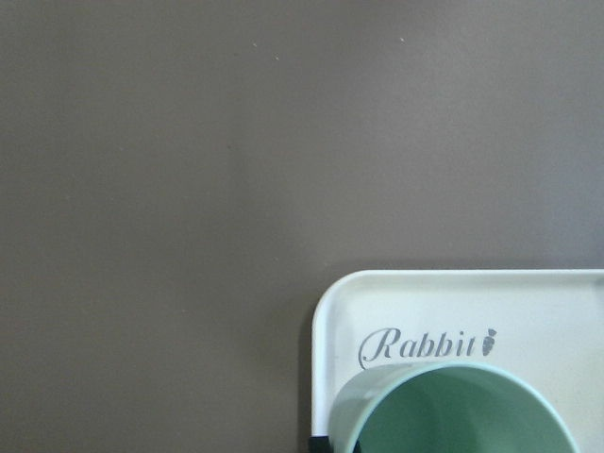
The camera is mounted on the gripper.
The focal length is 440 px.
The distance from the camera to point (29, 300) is 25 cm.
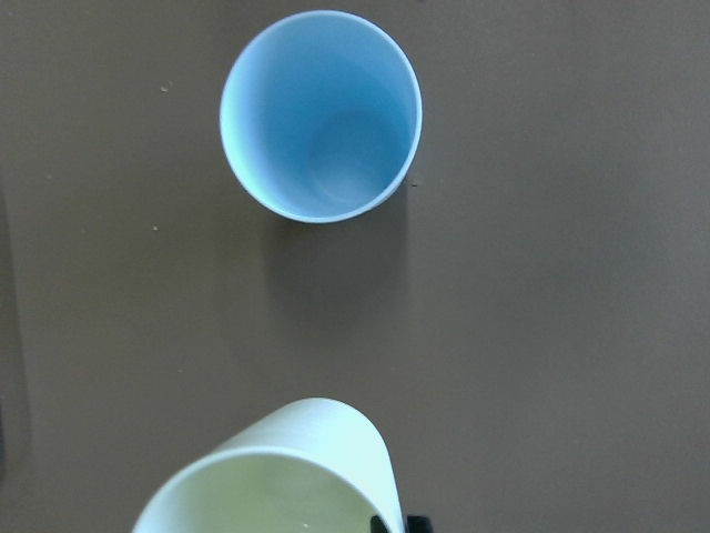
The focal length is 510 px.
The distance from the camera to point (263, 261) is 28 cm.
